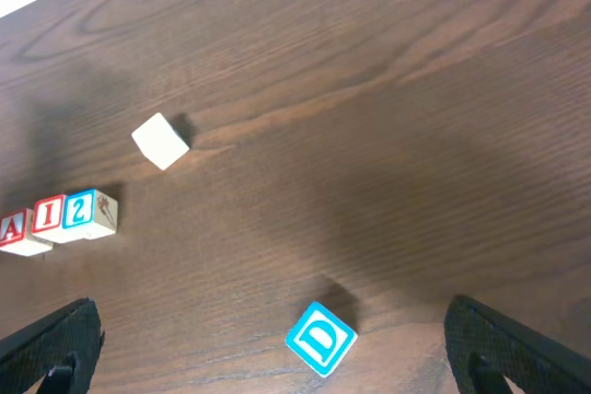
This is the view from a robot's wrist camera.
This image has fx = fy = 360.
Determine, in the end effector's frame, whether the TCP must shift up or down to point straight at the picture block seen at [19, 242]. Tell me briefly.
It's down.
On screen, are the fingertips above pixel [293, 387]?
Yes.
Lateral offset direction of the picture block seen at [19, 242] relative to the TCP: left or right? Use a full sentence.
The lateral correction needed for the picture block seen at [19, 242] is to the left.
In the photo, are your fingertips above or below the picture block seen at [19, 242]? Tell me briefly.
In the photo, the fingertips are below the picture block seen at [19, 242].
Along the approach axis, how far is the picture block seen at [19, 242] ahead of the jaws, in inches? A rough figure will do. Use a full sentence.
The axial distance from the jaws to the picture block seen at [19, 242] is 7 inches.
